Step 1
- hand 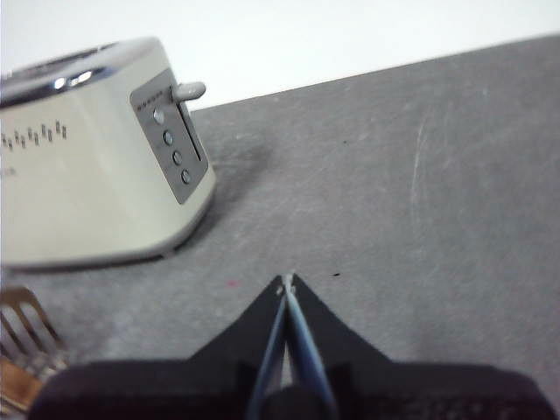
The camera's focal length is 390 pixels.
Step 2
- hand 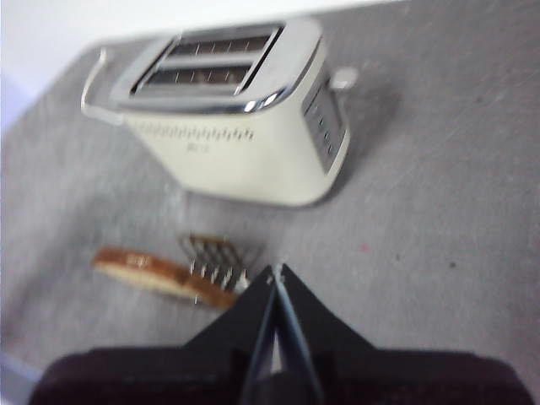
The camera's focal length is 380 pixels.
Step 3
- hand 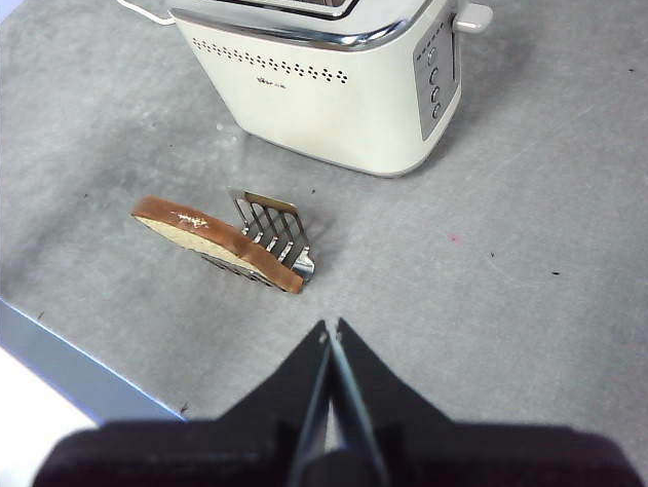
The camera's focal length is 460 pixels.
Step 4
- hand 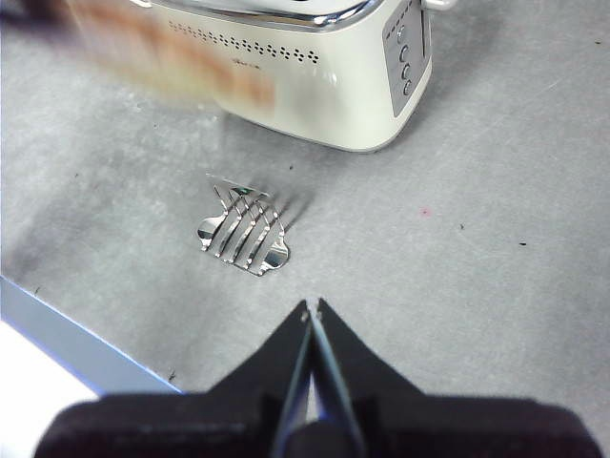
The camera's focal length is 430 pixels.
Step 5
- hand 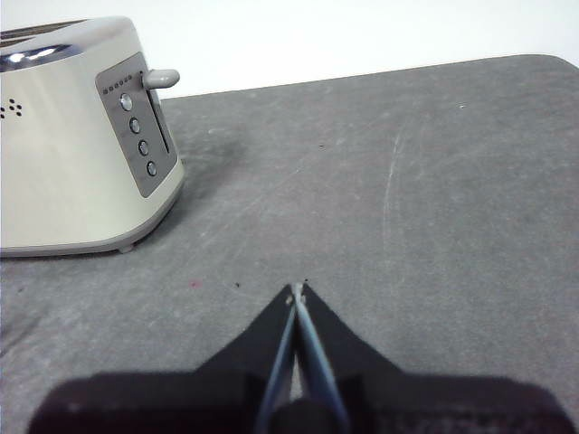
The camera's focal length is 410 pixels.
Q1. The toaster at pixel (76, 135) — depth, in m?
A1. 0.309

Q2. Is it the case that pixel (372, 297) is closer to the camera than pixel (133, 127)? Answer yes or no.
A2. yes

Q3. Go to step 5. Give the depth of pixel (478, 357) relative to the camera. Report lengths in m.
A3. 0.238

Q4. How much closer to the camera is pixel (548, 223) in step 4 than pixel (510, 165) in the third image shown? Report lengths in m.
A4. 0.068

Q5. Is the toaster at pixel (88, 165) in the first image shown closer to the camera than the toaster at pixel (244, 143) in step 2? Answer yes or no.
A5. yes

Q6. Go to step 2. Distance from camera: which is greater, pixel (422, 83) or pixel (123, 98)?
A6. pixel (422, 83)

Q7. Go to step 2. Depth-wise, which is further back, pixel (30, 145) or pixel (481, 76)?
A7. pixel (30, 145)

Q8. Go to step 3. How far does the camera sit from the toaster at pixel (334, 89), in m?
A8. 0.381

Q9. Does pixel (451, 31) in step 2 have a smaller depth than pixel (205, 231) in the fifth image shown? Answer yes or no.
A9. no

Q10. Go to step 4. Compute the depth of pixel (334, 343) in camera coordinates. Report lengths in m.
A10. 0.100

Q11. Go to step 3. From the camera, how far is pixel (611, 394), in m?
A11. 0.342

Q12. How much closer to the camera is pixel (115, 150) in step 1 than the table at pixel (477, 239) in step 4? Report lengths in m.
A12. 0.072

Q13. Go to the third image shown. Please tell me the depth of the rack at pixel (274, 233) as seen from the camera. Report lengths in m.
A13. 0.482

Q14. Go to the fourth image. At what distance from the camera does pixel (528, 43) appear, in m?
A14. 0.473

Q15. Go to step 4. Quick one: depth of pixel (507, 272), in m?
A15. 0.378

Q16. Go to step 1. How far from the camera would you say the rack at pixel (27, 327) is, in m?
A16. 0.316

